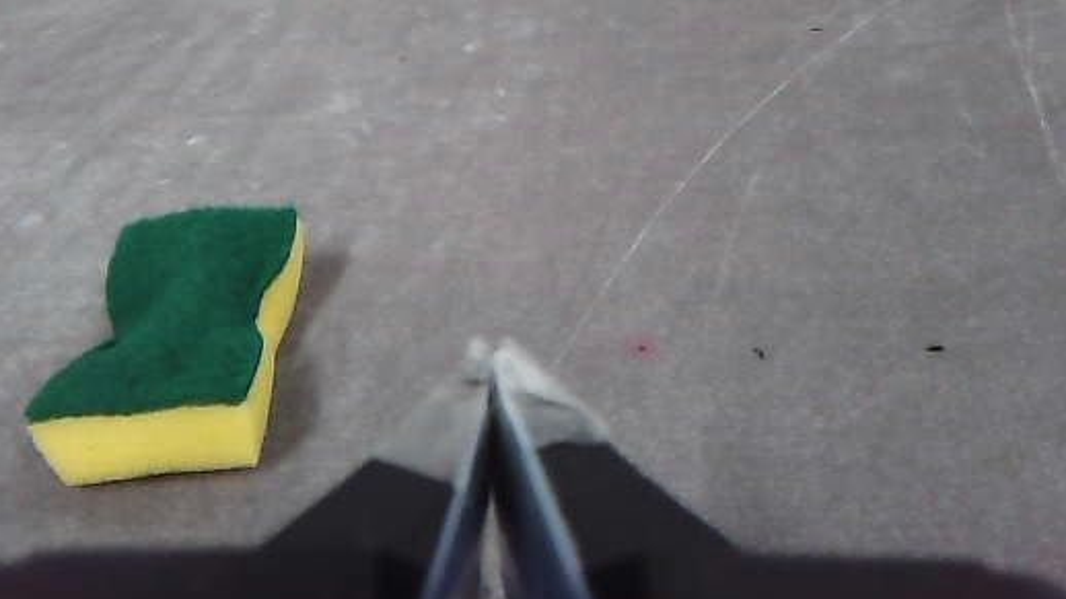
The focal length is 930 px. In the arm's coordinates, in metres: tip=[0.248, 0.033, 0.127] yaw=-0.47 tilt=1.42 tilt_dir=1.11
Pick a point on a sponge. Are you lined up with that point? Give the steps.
Sponge: pixel (169, 396)
Spot straight below the gripper: below the picture
Error right in the picture ≈ -0.102 m
Error up in the picture ≈ 0.103 m
Picture right, in the arm's axes = (cos(yaw), sin(yaw)) = (cos(-0.47), sin(-0.47)) = (0.892, -0.453)
Picture up, in the arm's axes = (-sin(yaw), cos(yaw)) = (0.453, 0.892)
Move = error right · picture right + error up · picture up = -0.102 · (0.892, -0.453) + 0.103 · (0.453, 0.892) = (-0.044, 0.138) m
Goal = tip + move = (0.248, 0.033) + (-0.044, 0.138) = (0.204, 0.171) m
Distance to move = √((-0.044)² + 0.138²) = 0.145 m
Lined up (within 0.02 m)? 0.145 ≥ 0.02, so no
